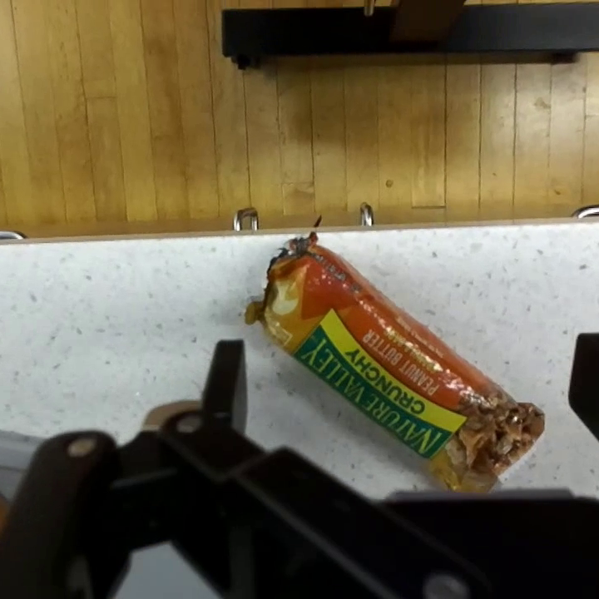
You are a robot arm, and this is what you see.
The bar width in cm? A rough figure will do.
about 4 centimeters
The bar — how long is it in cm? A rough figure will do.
about 12 centimeters
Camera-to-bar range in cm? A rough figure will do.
about 23 centimeters
